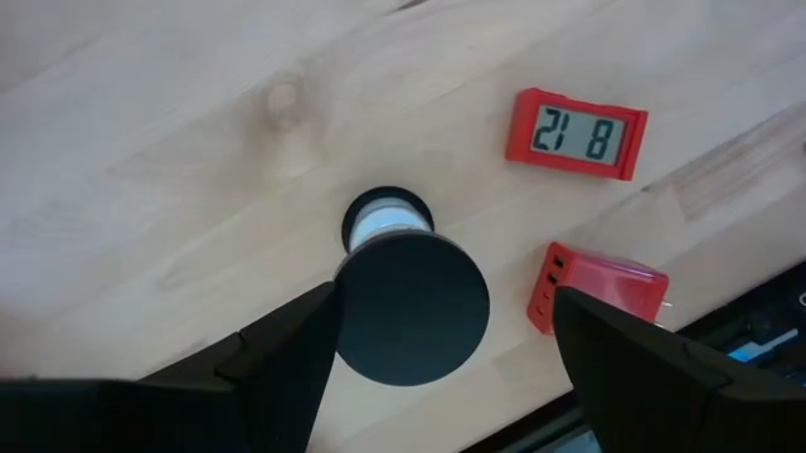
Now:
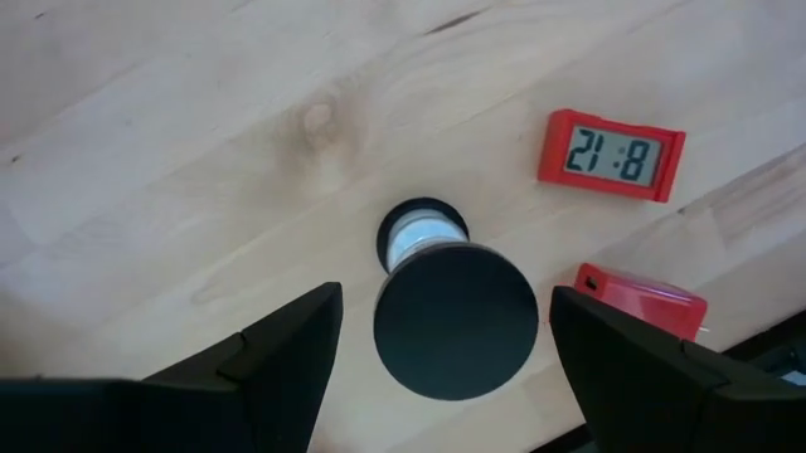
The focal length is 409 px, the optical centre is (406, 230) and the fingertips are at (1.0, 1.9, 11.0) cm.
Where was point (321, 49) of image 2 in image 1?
[285, 26]
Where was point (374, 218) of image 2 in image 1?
[341, 203]
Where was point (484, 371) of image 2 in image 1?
[439, 356]
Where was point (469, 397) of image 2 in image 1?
[424, 381]
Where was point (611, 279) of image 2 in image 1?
[578, 258]
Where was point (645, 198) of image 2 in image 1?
[610, 176]
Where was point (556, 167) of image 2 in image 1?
[523, 147]
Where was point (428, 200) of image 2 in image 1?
[393, 189]
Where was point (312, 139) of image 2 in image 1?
[277, 120]
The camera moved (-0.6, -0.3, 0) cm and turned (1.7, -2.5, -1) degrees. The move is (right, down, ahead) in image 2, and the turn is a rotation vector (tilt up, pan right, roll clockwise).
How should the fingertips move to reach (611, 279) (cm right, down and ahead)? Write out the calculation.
In image 1: (578, 258)
Lens distortion: small
Corrected for the turn = (578, 258) rotated by (-1.7, 2.5, 1) degrees = (599, 274)
Parallax in x = 599 - 611 = -12 px
Pixels from centre = 599 - 406 = 193 px
Depth = (focal length * move right - pixels from centre * move ahead) / parallax = (409 * (-0.6) - 193 * 0) / (-12) = (-245.4 - 0) / (-12) = -245.4 / (-12) = 20.4 cm
Right of the camera = (x - centre x) * depth / focal length = (611 - 406) * 20.4 / 409 = 10.2 cm
Down from the camera = (y - centre y) * depth / focal length = (279 - 230) * 20.4 / 409 = 2.4 cm
Offset = (right, down, depth) - fingertips = (10.2, 2.4, 20.4) - (1.0, 1.9, 11.0) = (9.2, 0.5, 9.4) cm
Between the fingers? no
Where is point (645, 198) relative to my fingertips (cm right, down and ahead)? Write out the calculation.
In image 1: (610, 176)
Lens distortion: small
Corrected for the turn = (610, 176) rotated by (-1.7, 2.5, 1) degrees = (633, 191)
Parallax in x = 633 - 645 = -12 px
Pixels from centre = 633 - 406 = 227 px
Depth = (focal length * move right - pixels from centre * move ahead) / parallax = (409 * (-0.6) - 227 * 0) / (-12) = (-245.4 - 0) / (-12) = -245.4 / (-12) = 20.4 cm
Right of the camera = (x - centre x) * depth / focal length = (645 - 406) * 20.4 / 409 = 11.9 cm
Down from the camera = (y - centre y) * depth / focal length = (198 - 230) * 20.4 / 409 = -1.6 cm
Offset = (right, down, depth) - fingertips = (11.9, -1.6, 20.4) - (1.0, 1.9, 11.0) = (10.9, -3.5, 9.4) cm
Between the fingers? no
